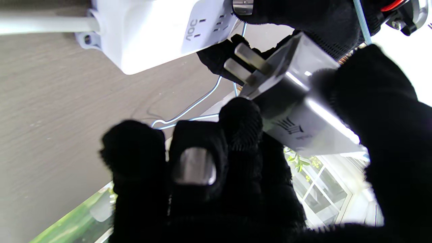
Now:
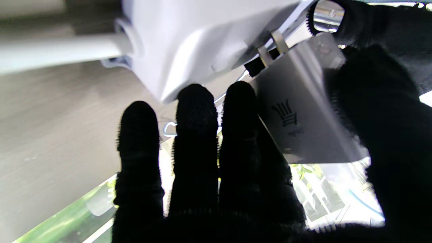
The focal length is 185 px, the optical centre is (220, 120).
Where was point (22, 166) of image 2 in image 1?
[29, 135]
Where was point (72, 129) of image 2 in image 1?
[67, 103]
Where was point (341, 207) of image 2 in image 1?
[343, 197]
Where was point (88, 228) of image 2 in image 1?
[93, 234]
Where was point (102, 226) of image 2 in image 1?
[106, 231]
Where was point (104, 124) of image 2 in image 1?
[94, 103]
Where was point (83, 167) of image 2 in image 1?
[81, 156]
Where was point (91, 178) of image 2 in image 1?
[91, 176]
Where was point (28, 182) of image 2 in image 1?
[34, 159]
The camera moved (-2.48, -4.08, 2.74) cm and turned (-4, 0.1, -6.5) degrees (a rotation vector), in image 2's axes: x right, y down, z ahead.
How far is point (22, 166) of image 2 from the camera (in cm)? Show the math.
Same point in image 1: (29, 135)
Lens distortion: small
Corrected for the turn = (29, 135) rotated by (4, -0.1, 6.5) degrees = (28, 100)
Shift in y = 100 - 166 = -66 px
Pixels from centre = 100 - 120 = -20 px
Depth = (focal length * move down - pixels from centre * move ahead) / shift = (185 * (-4.08) - (-20) * 2.74) / (-66) = (-754.8 - (-54.8)) / (-66) = -700 / (-66) = 10.6 cm
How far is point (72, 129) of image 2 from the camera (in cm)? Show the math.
Same point in image 1: (67, 103)
Lens distortion: small
Corrected for the turn = (67, 103) rotated by (4, -0.1, 6.5) degrees = (68, 72)
Shift in y = 72 - 129 = -57 px
Pixels from centre = 72 - 120 = -48 px
Depth = (focal length * move down - pixels from centre * move ahead) / shift = (185 * (-4.08) - (-48) * 2.74) / (-57) = (-754.8 - (-131.52)) / (-57) = -623.28 / (-57) = 10.9 cm
